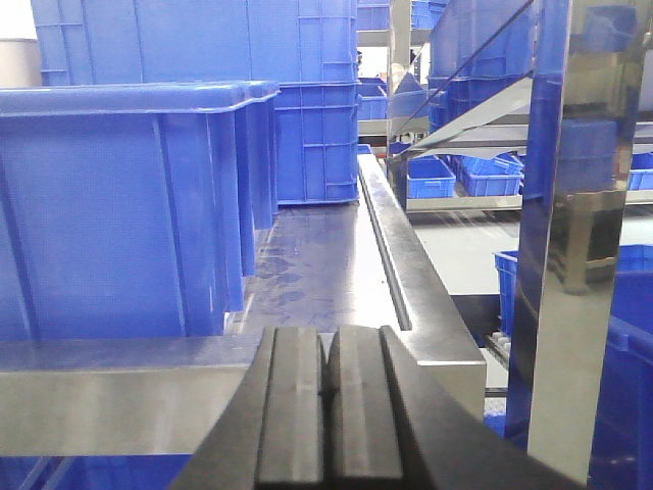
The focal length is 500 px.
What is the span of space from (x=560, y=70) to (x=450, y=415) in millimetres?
237

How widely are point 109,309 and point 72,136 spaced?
0.370 feet

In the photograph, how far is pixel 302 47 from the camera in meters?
0.651

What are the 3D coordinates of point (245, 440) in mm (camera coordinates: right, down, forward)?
(-12, 31, 75)

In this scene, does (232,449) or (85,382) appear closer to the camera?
(232,449)

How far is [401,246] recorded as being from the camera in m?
0.499

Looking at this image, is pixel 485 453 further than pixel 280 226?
No

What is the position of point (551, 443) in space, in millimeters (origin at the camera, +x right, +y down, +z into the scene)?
(134, 128, 304)

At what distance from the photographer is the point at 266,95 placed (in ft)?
1.451

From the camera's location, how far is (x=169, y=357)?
307 mm

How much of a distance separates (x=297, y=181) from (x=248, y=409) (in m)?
0.624

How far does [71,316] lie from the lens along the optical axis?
335 millimetres

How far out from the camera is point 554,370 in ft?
0.950

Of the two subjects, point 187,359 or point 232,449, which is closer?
point 232,449

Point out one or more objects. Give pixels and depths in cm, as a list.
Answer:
- steel post (565, 234): 27.9 cm

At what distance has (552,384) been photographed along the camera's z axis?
29.1cm

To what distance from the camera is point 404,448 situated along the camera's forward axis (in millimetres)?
76

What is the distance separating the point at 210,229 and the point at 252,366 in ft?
0.780
